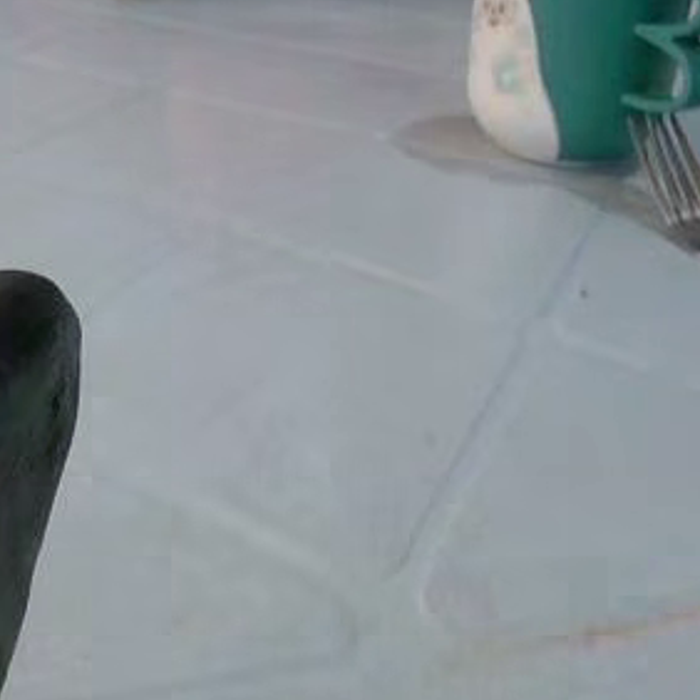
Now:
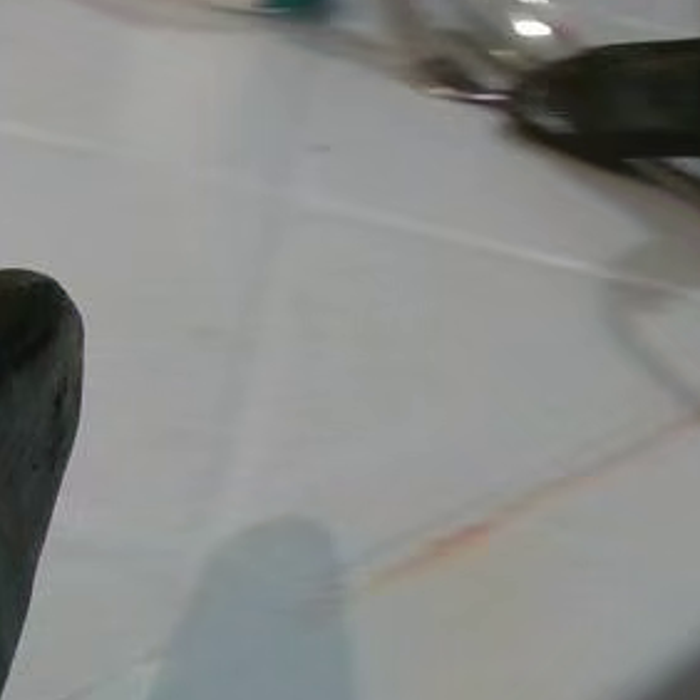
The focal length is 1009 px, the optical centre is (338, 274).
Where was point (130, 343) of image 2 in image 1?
[366, 433]
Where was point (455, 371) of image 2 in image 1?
[634, 495]
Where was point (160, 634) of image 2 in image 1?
[322, 644]
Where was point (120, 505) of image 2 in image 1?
[322, 549]
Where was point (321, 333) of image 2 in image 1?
[524, 447]
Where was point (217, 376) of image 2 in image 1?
[426, 467]
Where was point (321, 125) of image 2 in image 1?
[587, 270]
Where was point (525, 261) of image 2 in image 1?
out of view
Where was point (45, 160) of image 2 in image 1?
[344, 282]
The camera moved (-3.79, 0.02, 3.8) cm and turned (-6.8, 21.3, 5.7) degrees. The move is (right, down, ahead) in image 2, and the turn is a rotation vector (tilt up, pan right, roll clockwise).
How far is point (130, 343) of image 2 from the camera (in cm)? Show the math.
Same point in image 1: (366, 433)
Lens distortion: small
Without the rotation = (366, 433) rotated by (6.8, -21.3, -5.7) degrees = (-10, 332)
Shift in x = -10 - 130 = -140 px
Pixels from centre = -10 - 338 = -348 px
Depth = (focal length * move right - pixels from centre * move ahead) / shift = (1009 * (-3.79) - (-348) * 3.8) / (-140) = (-3824.11 - (-1322.4)) / (-140) = -2501.71 / (-140) = 17.9 cm
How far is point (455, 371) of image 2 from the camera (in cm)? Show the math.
Same point in image 1: (634, 495)
Lens distortion: small
Without the rotation = (634, 495) rotated by (6.8, -21.3, -5.7) degrees = (262, 354)
Shift in x = 262 - 455 = -193 px
Pixels from centre = 262 - 338 = -76 px
Depth = (focal length * move right - pixels from centre * move ahead) / shift = (1009 * (-3.79) - (-76) * 3.8) / (-193) = (-3824.11 - (-288.8)) / (-193) = -3535.31 / (-193) = 18.3 cm
